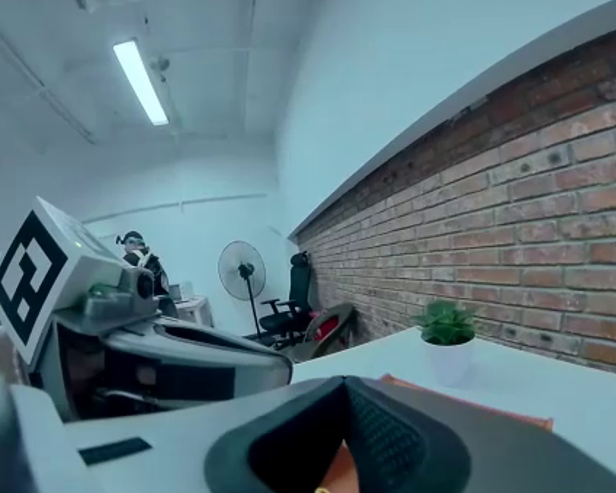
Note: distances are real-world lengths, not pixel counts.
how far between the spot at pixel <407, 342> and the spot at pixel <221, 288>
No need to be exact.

approx 117 in

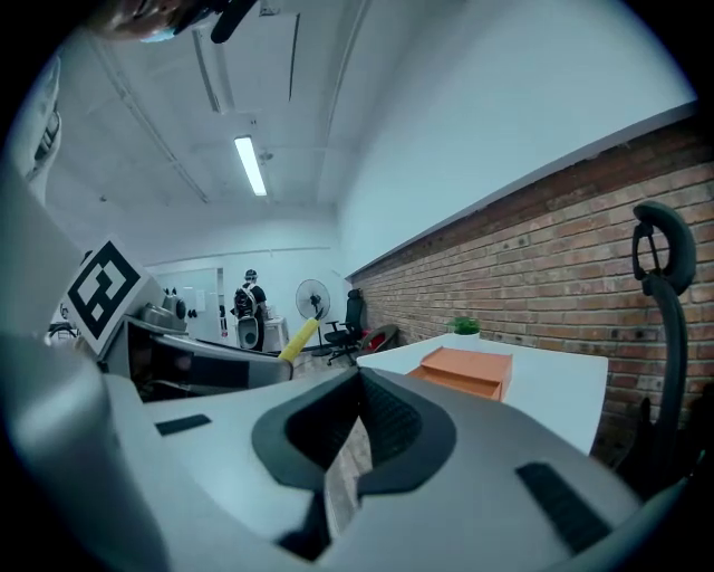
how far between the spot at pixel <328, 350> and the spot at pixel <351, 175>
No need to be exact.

approx 122 in

